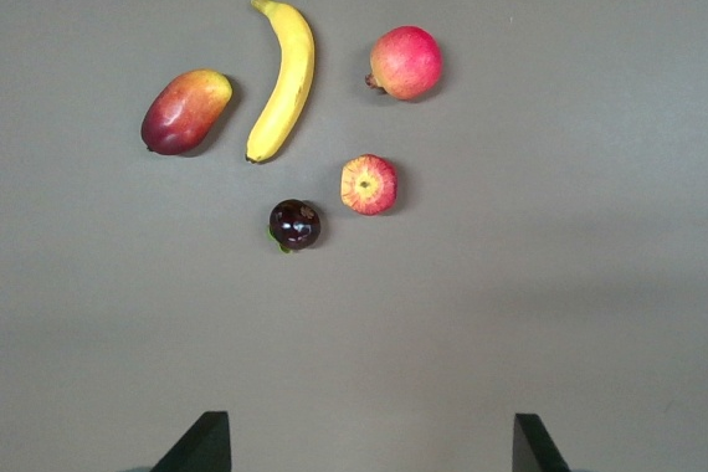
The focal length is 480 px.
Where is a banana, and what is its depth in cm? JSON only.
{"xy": [282, 108], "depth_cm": 55.0}
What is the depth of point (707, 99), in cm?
56.6
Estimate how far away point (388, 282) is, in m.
0.61
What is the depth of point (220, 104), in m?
0.56
